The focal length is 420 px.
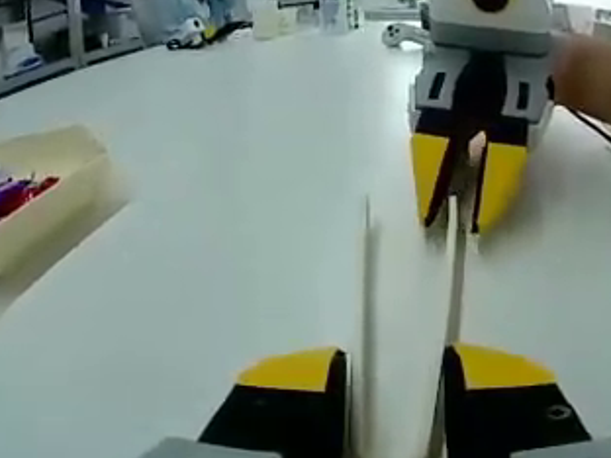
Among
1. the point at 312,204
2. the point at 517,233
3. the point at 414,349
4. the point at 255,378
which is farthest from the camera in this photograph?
the point at 312,204

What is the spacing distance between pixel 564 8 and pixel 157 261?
566.4 centimetres

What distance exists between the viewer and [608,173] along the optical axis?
237 mm

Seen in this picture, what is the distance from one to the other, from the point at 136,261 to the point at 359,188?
139mm

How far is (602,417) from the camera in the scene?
0.097 m

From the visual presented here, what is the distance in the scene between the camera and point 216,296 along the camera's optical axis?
17.8 centimetres

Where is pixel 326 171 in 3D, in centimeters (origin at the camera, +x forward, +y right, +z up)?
(28.1, 1.4, 3.9)

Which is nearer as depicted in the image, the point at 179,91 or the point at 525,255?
the point at 525,255

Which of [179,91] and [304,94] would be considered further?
[179,91]

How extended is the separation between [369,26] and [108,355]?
1.550 metres

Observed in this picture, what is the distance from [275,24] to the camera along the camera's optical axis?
1.121 metres

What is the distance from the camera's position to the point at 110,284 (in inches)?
7.40

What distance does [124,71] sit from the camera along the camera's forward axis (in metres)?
0.855

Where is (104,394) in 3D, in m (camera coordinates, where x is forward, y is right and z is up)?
(0.132, -0.076, -0.062)

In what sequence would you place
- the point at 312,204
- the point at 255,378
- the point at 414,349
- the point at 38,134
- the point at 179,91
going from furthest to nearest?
the point at 179,91 > the point at 38,134 > the point at 312,204 > the point at 414,349 > the point at 255,378

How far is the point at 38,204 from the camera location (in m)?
0.198

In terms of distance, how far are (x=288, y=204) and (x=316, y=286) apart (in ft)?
0.257

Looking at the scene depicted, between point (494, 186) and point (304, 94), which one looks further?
point (304, 94)

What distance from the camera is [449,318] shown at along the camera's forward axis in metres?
0.151

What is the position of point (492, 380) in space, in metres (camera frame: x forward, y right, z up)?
(0.090, 0.044, -0.039)

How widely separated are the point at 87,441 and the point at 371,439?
0.095 metres

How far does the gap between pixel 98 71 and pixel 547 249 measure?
1065 millimetres

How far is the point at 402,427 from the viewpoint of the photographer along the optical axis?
0.115 metres
